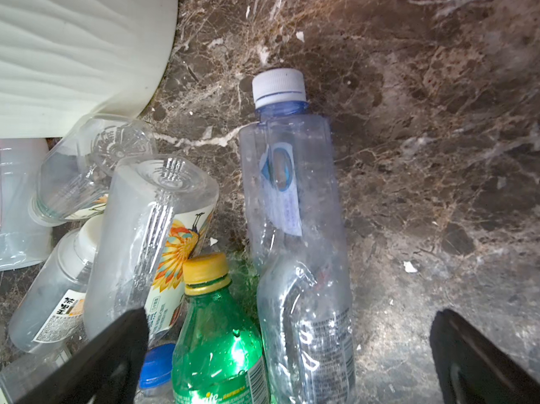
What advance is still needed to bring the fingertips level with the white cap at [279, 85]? 10.1 cm
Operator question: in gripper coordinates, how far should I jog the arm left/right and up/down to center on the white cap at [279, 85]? 0.6 cm to the left / 5.1 cm up
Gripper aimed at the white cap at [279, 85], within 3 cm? No
